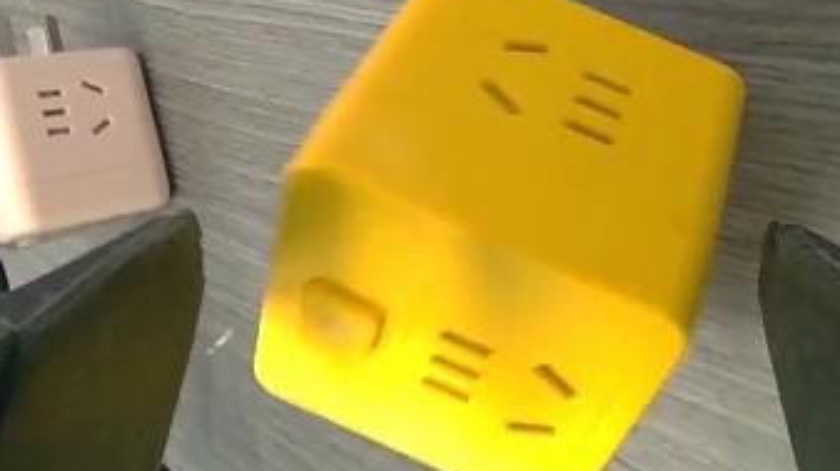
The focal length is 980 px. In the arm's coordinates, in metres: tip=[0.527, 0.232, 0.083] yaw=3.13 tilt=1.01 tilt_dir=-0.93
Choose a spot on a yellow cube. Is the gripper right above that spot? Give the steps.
Yellow cube: at (502, 198)
Spot straight below the gripper: (473, 241)
Offset right in the image ~ 0.020 m
Offset up in the image ~ 0.011 m
Image right, in the arm's axes = (cos(yaw), sin(yaw)) = (cos(3.13), sin(3.13)) = (-1.000, 0.012)
Image up, in the arm's axes = (-sin(yaw), cos(yaw)) = (-0.012, -1.000)
Move = offset right * image right + offset up * image up = 0.020 * (-1.000, 0.012) + 0.011 * (-0.012, -1.000) = (-0.020, -0.011) m
New position = tip + move = (0.527, 0.232) + (-0.020, -0.011) = (0.507, 0.221) m
Distance to move = sqrt((-0.020)**2 + (-0.011)**2) = 0.023 m
Lined up (within 0.02 m)? 0.023 >= 0.02, so no
